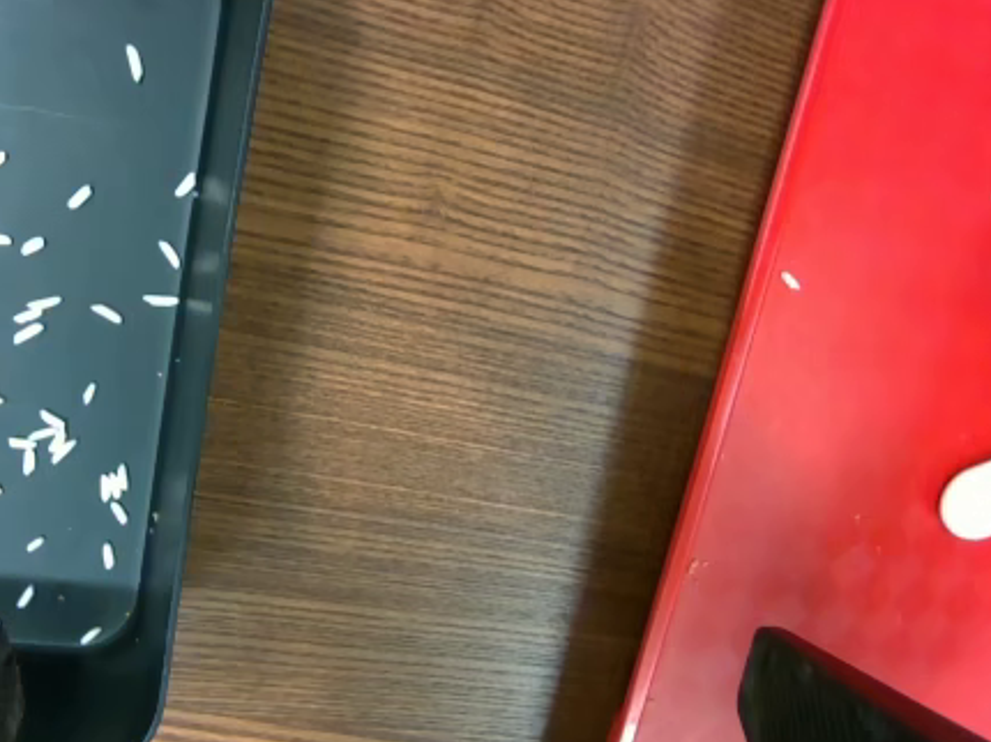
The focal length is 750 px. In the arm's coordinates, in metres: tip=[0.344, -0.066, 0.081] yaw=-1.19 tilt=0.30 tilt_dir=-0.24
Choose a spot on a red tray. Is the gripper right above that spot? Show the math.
Red tray: at (934, 356)
Spot straight below the gripper: (317, 457)
Error right in the image ≈ 0.173 m
Error up in the image ≈ 0.022 m
Image right, in the arm's axes = (cos(yaw), sin(yaw)) = (cos(-1.19), sin(-1.19)) = (0.372, -0.928)
Image up, in the arm's axes = (-sin(yaw), cos(yaw)) = (0.928, 0.372)
Move = error right * image right + error up * image up = 0.173 * (0.372, -0.928) + 0.022 * (0.928, 0.372) = (0.085, -0.152) m
New position = tip + move = (0.344, -0.066) + (0.085, -0.152) = (0.429, -0.218) m
Distance to move = sqrt(0.085^2 + (-0.152)^2) = 0.174 m
Lined up (within 0.02 m)? 0.174 >= 0.02, so no
